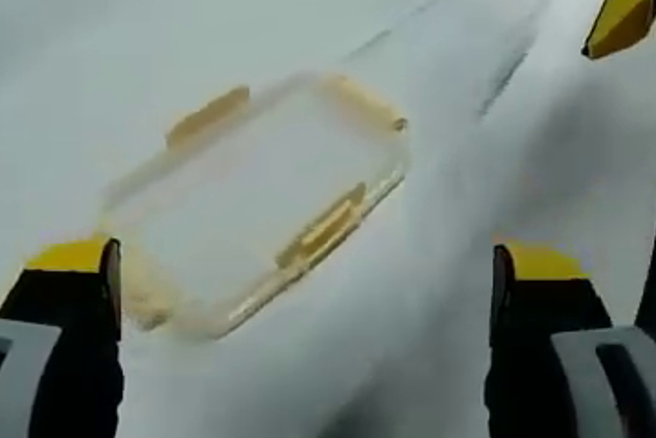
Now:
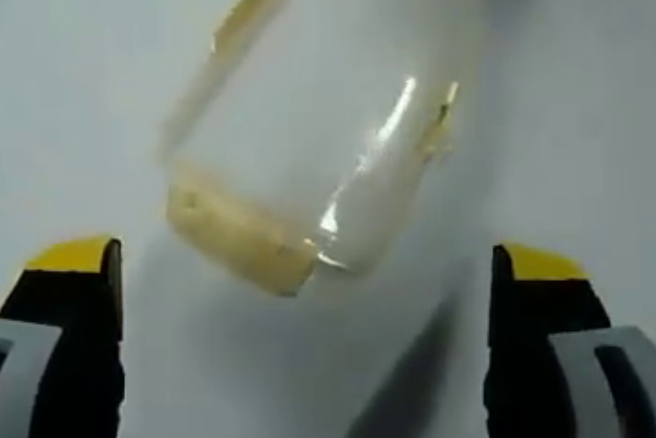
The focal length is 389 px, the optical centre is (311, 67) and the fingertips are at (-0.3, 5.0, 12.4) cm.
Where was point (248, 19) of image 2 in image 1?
[199, 130]
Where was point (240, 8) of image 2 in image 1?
[193, 120]
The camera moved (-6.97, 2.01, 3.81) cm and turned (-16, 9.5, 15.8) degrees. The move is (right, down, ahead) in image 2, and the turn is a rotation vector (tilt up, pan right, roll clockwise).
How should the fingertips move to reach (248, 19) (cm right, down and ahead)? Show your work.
Match in image 1: (199, 130)
Lens distortion: small
Corrected for the turn = (199, 130) rotated by (16, -9.5, -15.8) degrees = (136, 61)
Disparity in x = 136 - 248 = -112 px
Pixels from centre = 136 - 311 = -175 px
Depth = (focal length · move right - pixels from centre · move ahead) / disparity = (389 · (-6.97) - (-175) · 3.81) / (-112) = (-2711.33 - (-666.75)) / (-112) = -2044.58 / (-112) = 18.3 cm
Right of the camera = (x - centre x) · depth / focal length = (248 - 311) · 18.3 / 389 = -3.0 cm
Down from the camera = (y - centre y) · depth / focal length = (19 - 67) · 18.3 / 389 = -2.3 cm
Offset = (right, down, depth) - fingertips = (-3.0, -2.3, 18.3) - (-0.3, 5.0, 12.4) = (-2.7, -7.3, 5.9) cm
If I closed now, would that point be between the fingertips? no
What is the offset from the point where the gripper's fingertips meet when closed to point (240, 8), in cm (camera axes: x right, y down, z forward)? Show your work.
Match in image 1: (193, 120)
Lens distortion: small
Corrected for the turn = (193, 120) rotated by (16, -9.5, -15.8) degrees = (126, 53)
Disparity in x = 126 - 240 = -114 px
Pixels from centre = 126 - 311 = -185 px
Depth = (focal length · move right - pixels from centre · move ahead) / disparity = (389 · (-6.97) - (-185) · 3.81) / (-114) = (-2711.33 - (-704.85)) / (-114) = -2006.48 / (-114) = 17.6 cm
Right of the camera = (x - centre x) · depth / focal length = (240 - 311) · 17.6 / 389 = -3.2 cm
Down from the camera = (y - centre y) · depth / focal length = (8 - 67) · 17.6 / 389 = -2.7 cm
Offset = (right, down, depth) - fingertips = (-3.2, -2.7, 17.6) - (-0.3, 5.0, 12.4) = (-2.9, -7.7, 5.2) cm
If I closed now, would that point be between the fingertips? no
